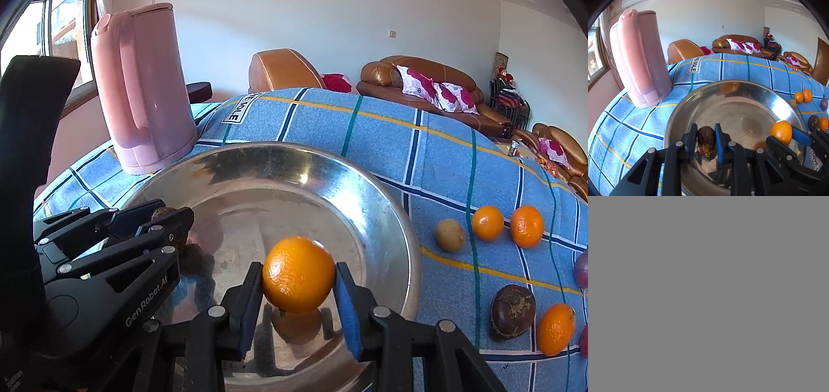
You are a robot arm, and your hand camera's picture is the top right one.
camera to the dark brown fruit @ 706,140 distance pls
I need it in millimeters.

The depth is 100 millimeters.

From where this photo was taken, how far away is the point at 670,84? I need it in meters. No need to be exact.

It's 0.24 meters away.

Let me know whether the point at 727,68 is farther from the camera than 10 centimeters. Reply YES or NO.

YES.

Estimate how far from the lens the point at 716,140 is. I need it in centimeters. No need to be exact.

10 centimeters or so.

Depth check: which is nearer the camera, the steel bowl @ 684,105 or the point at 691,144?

Looks like the point at 691,144.

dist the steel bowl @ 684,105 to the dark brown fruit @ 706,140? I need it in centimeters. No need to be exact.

Somewhere around 7 centimeters.

